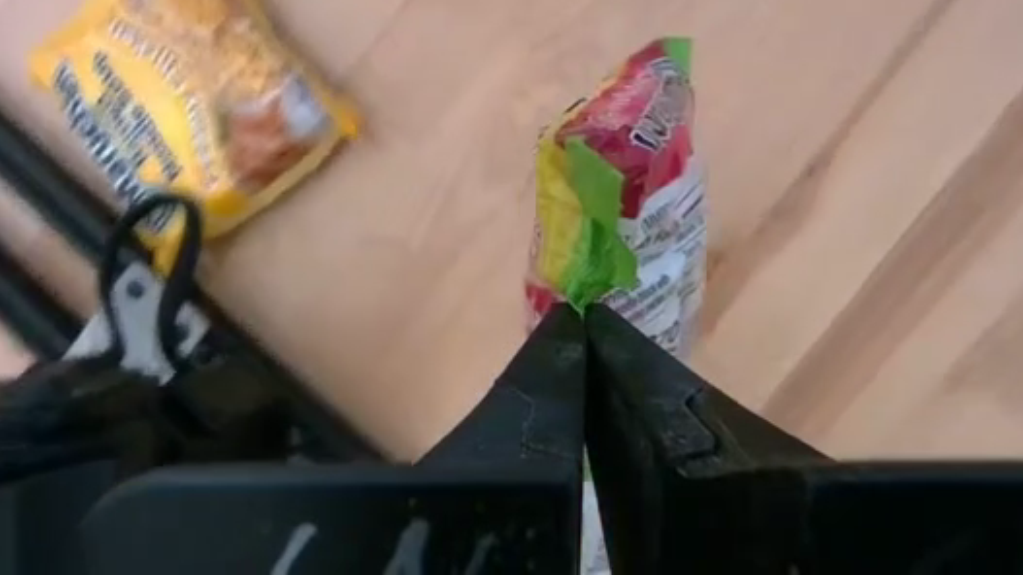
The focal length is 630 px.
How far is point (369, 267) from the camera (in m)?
0.291
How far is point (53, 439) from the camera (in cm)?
15.0
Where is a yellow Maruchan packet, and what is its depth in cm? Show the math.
Position in the image: (206, 119)
Opposite edges: (92, 153), (271, 24)
Apparent size = √((271 - 92)² + (153 - 24)²) = 221 px
Actual size ≈ 10.2 cm
Distance = focal length · actual size / apparent size = 630 · 10.2 / 221 = 29.1 cm
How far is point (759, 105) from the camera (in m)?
0.265
